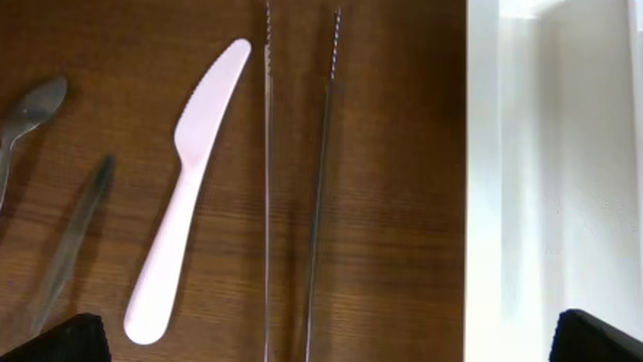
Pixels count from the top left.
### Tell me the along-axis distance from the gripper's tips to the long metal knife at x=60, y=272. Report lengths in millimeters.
About 124 millimeters along the axis.

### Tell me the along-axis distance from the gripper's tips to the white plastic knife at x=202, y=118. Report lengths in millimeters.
About 178 millimeters along the axis.

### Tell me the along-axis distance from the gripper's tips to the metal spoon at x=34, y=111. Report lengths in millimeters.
About 172 millimeters along the axis.

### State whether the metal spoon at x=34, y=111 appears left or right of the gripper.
Left for the metal spoon at x=34, y=111.

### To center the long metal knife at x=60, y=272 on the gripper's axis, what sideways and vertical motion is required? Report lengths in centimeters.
Move 14.1 centimeters left and 8.2 centimeters down.

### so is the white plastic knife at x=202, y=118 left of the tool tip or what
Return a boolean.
True

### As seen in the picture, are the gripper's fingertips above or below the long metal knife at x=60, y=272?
The gripper's fingertips appear below the long metal knife at x=60, y=272 in the picture.

